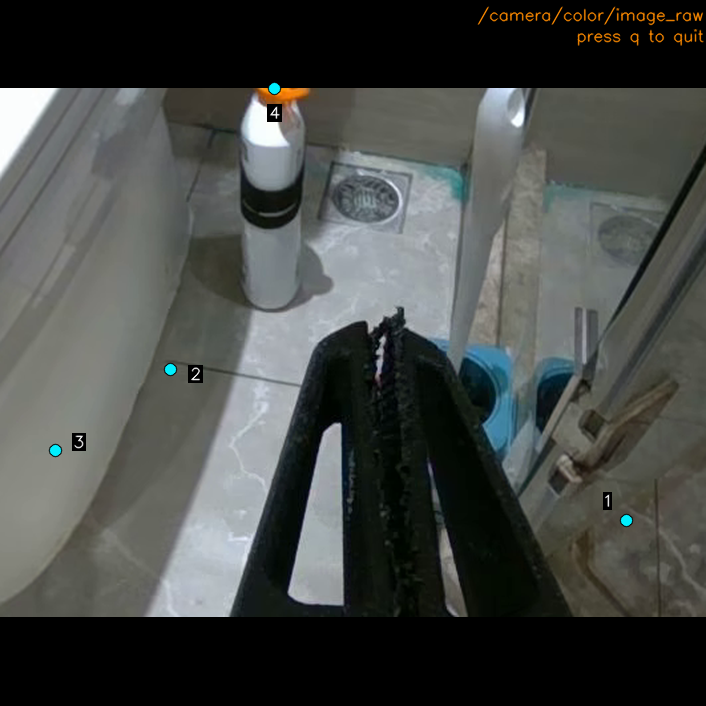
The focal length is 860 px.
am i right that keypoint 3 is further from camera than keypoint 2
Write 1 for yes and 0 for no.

0

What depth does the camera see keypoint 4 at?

0.717 m.

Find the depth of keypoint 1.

0.773 m.

